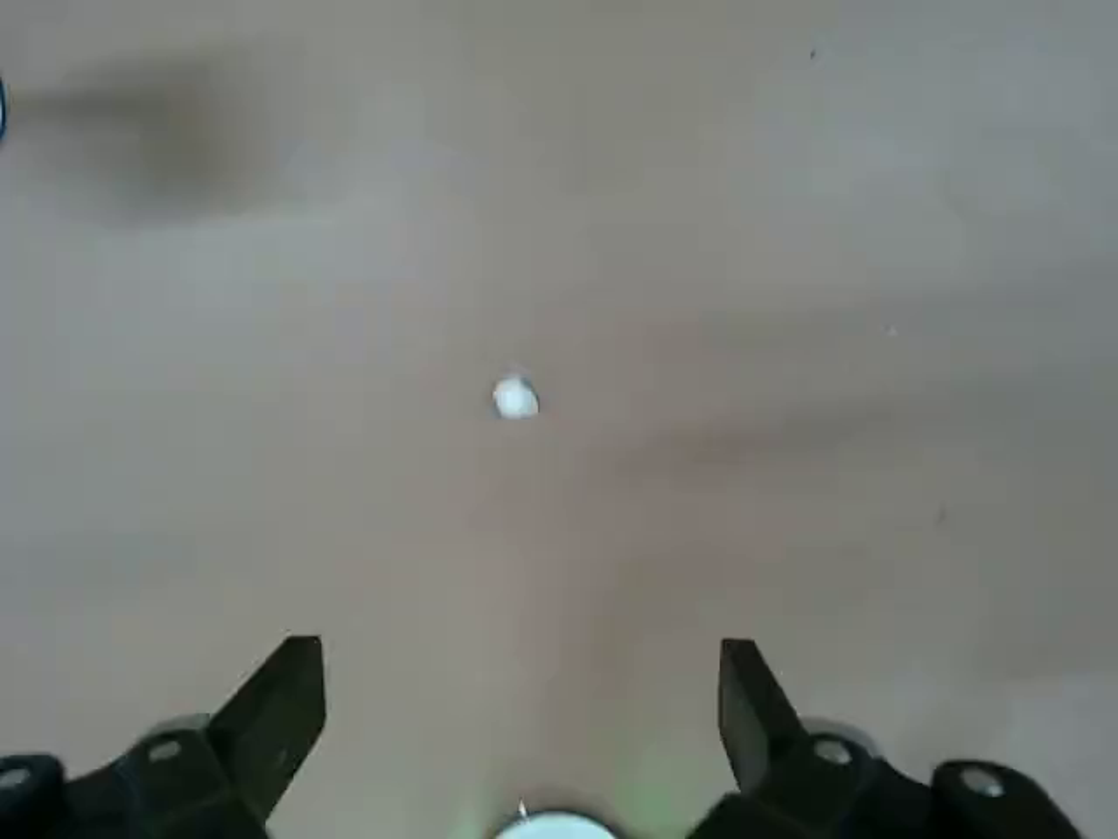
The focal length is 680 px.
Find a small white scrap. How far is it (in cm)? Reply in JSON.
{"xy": [514, 394], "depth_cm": 55.2}
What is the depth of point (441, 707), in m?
0.62
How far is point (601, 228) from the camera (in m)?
0.53
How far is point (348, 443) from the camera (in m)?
0.56
